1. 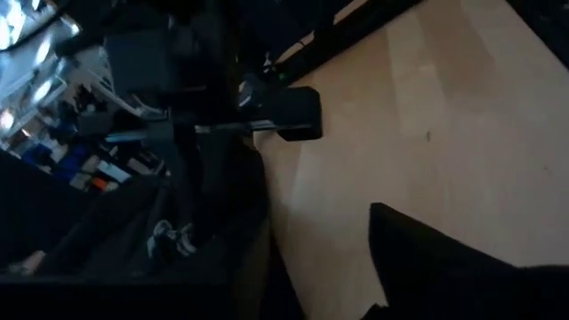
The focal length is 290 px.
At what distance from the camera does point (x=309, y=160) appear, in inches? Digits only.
13.7
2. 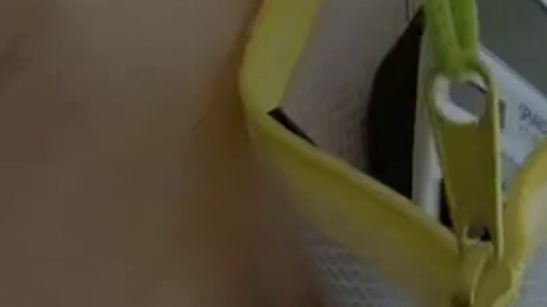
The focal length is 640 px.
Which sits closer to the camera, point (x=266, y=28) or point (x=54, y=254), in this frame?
point (x=54, y=254)
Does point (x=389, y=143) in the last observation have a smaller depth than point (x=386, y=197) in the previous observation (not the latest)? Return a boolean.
true
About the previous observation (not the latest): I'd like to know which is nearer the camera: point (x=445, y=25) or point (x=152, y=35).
point (x=152, y=35)
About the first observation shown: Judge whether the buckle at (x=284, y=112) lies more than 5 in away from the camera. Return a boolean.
true
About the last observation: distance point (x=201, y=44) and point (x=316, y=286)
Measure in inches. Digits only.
2.5
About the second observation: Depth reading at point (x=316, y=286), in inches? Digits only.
6.2
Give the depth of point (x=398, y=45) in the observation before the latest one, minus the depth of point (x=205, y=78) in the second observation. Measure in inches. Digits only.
8.5
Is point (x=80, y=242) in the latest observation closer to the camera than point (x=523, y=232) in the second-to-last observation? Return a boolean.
true
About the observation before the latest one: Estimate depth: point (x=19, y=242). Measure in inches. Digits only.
94.2
